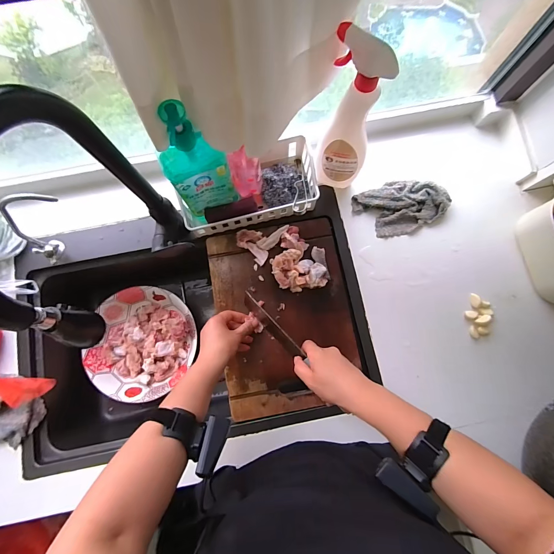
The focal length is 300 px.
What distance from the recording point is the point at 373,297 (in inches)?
23.82

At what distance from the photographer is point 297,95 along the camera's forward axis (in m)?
0.406

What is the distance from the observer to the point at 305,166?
61.7cm

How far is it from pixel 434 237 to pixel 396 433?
0.412m

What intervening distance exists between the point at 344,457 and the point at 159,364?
1.603ft

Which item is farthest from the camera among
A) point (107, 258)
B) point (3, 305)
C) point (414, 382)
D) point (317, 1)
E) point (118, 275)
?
point (118, 275)

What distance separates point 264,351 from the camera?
588 mm

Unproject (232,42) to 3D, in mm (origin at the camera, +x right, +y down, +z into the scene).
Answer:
(-39, -206, 264)

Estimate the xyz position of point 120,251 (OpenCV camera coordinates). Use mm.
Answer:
(-332, -54, 637)

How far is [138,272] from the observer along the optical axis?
84.7 cm

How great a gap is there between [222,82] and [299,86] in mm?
134

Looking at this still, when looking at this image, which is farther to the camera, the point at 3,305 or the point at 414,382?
the point at 414,382

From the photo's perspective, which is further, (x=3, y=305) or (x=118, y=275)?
(x=118, y=275)

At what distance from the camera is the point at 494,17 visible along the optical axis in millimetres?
566

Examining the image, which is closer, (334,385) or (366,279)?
(334,385)

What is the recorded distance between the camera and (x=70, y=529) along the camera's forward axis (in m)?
0.277

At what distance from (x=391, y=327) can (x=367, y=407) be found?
0.231m

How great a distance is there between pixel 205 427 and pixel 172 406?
2.10 inches

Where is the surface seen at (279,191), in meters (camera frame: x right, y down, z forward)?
(0.005, -0.170, 0.597)

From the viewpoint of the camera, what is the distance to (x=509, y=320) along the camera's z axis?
59.7 centimetres

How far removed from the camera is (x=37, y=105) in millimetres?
262

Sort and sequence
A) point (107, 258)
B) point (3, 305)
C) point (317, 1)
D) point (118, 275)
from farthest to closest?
point (118, 275)
point (107, 258)
point (317, 1)
point (3, 305)

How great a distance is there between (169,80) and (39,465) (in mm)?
684
